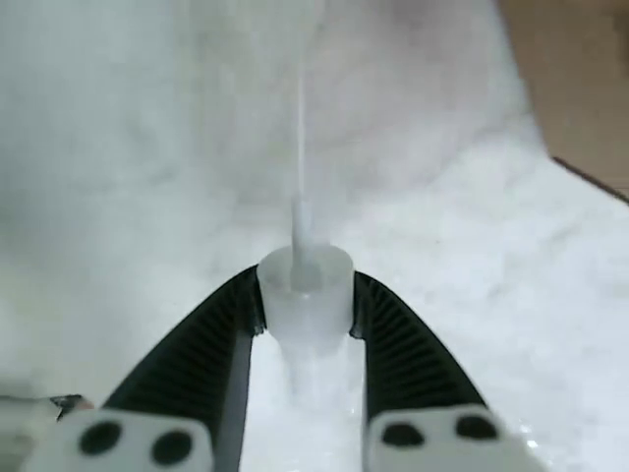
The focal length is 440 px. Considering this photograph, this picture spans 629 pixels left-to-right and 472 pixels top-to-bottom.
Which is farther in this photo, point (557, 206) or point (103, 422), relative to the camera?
point (557, 206)

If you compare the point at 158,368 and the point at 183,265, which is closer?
the point at 158,368

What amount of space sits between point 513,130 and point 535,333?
0.264ft

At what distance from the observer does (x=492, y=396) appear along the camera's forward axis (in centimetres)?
18.1

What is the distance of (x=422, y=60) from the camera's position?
0.128m

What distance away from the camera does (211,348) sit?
0.324 feet

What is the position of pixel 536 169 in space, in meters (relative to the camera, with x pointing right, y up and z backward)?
(0.069, 0.022, -0.144)

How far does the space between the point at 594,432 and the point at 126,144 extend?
8.52 inches

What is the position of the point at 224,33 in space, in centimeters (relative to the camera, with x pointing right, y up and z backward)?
(-2.7, 5.6, -12.2)

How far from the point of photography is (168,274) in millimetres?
151

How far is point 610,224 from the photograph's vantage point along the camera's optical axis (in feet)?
0.509

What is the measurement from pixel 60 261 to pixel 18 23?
0.072 meters

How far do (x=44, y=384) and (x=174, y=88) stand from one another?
121mm

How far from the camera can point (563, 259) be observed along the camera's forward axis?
0.522 feet

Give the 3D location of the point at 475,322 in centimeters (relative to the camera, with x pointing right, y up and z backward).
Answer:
(5.7, -3.2, -16.7)

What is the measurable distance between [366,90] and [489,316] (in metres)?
0.095

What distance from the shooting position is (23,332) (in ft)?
0.513

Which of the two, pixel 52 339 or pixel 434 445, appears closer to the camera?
pixel 434 445

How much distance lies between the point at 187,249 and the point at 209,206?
0.058ft

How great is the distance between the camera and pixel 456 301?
0.163 meters

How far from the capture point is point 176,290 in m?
0.153
